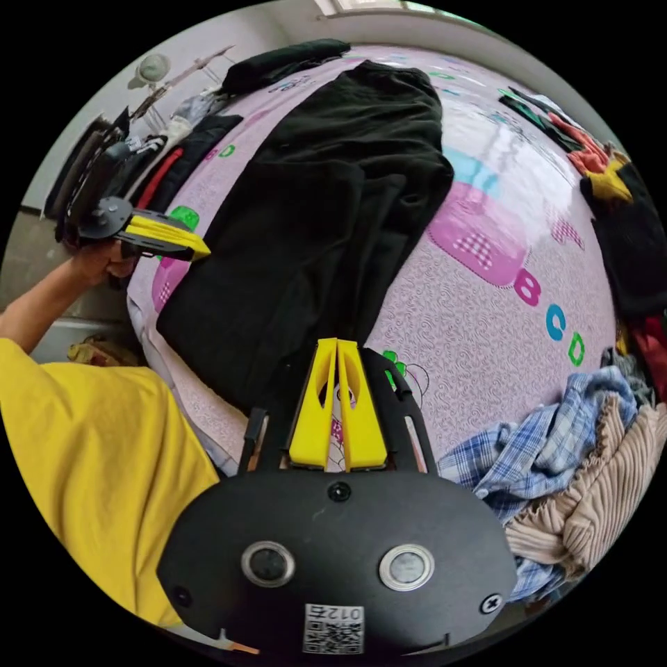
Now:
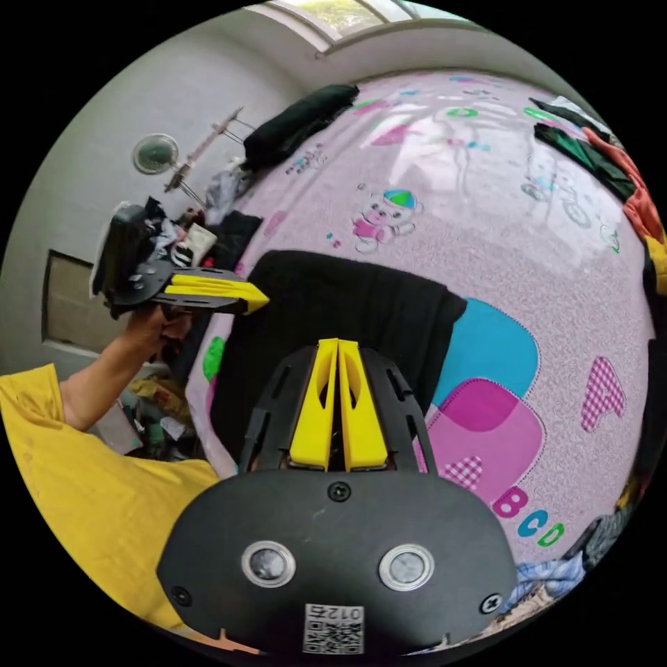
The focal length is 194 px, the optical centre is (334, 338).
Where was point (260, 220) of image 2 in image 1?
[241, 117]
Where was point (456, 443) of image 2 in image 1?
[459, 218]
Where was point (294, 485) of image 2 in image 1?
on the gripper
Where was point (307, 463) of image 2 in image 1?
on the gripper
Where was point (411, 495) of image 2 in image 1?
on the gripper
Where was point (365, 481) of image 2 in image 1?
on the gripper
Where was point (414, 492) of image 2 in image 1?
on the gripper
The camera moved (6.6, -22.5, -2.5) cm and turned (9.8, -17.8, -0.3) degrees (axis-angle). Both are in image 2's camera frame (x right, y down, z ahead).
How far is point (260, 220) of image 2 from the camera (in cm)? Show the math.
Same point in image 1: (241, 117)
Lens distortion: too large to triangulate
Depth by eye ~ 48.0 cm
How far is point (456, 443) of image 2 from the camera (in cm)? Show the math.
Same point in image 1: (459, 218)
Lens distortion: too large to triangulate
Depth by eye ~ 16.8 cm
